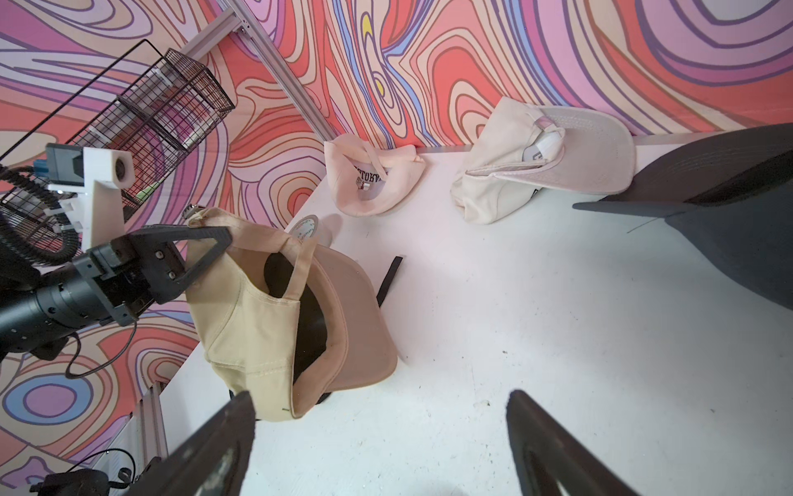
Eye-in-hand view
**If one arm comes in from the left edge of the photo and another from the right, which arm is nearer to the tan cap at (249, 317), right or left?**
left

**For a grab at the centre of this view, which way would the grab be too far relative to the tan cap at (249, 317), left or right?**
right

**If someone wants to set a spoon beside the strap at (300, 265) on the same side as the gripper, which side, right or left, in the camera's view should they use?**
right

